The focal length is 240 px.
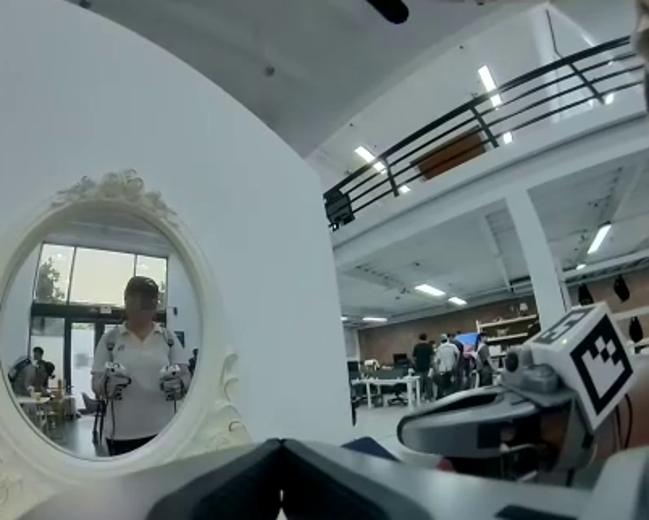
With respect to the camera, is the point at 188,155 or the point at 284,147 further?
the point at 284,147

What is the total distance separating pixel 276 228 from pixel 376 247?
7.966 ft

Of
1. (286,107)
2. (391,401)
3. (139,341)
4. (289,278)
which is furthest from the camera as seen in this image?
(391,401)

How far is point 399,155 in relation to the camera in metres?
3.346

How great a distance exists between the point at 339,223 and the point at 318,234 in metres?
3.005

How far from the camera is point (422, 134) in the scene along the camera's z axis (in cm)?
293.0

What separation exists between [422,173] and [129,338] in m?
3.267

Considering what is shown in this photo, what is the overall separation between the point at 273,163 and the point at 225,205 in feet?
1.228

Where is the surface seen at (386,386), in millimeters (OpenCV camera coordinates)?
(1669, 3091, 5618)

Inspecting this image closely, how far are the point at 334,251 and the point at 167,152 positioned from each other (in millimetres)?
2980

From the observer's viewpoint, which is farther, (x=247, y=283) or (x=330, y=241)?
(x=330, y=241)

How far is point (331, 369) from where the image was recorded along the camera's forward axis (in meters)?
0.819

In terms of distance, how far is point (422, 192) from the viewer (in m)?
2.703

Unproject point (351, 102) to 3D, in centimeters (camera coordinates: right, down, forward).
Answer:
(48.9, -252.7, 382.2)

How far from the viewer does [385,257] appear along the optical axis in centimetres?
360.7

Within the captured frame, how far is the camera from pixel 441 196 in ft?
8.558

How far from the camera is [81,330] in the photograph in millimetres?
333

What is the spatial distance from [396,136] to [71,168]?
497.0cm

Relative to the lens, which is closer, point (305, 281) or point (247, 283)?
point (247, 283)

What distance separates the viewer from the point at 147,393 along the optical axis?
374mm

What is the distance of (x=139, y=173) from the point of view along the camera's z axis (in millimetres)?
512

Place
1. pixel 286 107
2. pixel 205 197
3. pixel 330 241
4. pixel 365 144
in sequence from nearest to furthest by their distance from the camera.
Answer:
pixel 205 197
pixel 330 241
pixel 286 107
pixel 365 144

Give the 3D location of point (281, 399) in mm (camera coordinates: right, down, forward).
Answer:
(-110, 388, 599)
